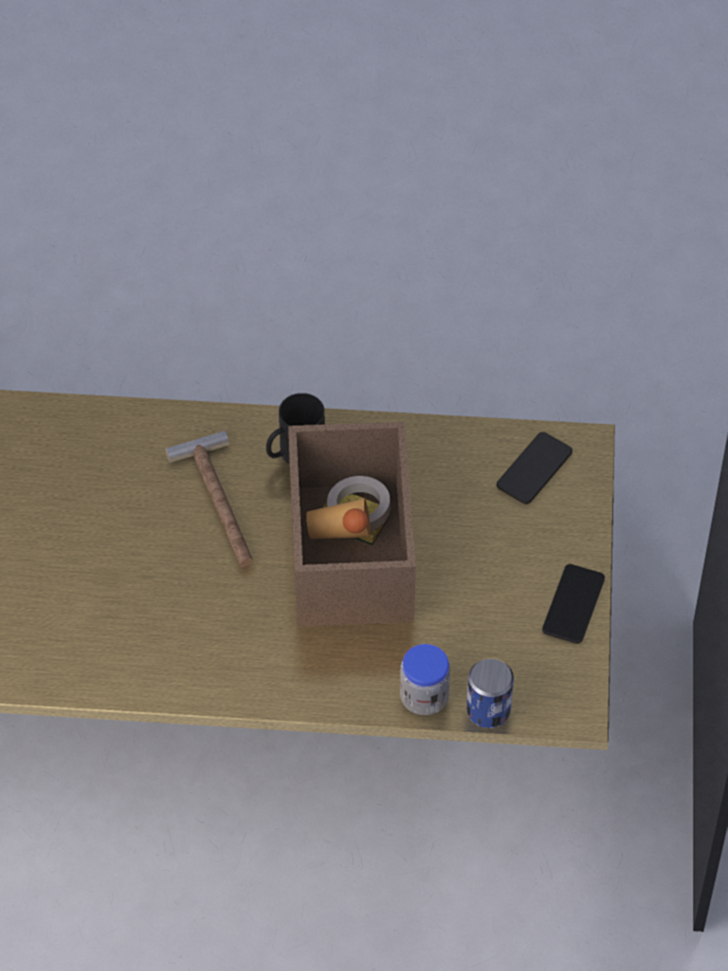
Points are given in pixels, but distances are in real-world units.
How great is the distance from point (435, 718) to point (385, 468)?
1.590 ft

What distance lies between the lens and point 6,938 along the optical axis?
509.0cm

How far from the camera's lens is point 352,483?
4.819 metres

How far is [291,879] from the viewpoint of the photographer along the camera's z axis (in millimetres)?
5161

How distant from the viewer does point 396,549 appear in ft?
15.751

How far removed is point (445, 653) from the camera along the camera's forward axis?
4.559 m

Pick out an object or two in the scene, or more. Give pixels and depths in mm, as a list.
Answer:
- ball (354, 521): 4655 mm
- jar (425, 679): 4529 mm

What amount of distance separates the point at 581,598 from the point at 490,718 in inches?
11.94

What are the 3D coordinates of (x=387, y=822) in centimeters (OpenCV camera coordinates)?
(4.4, 63.7, 523.0)

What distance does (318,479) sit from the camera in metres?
4.857

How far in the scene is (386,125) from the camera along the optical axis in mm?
6260

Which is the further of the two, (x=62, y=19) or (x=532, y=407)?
(x=62, y=19)

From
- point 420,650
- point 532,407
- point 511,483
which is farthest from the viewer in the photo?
point 532,407

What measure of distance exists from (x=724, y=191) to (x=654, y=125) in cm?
24.3

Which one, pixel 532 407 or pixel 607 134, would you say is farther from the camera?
pixel 607 134

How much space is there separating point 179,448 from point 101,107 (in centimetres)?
162.8

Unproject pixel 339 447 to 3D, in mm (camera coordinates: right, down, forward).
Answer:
(-42, -66, 4782)

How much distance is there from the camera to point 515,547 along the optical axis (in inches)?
189.26
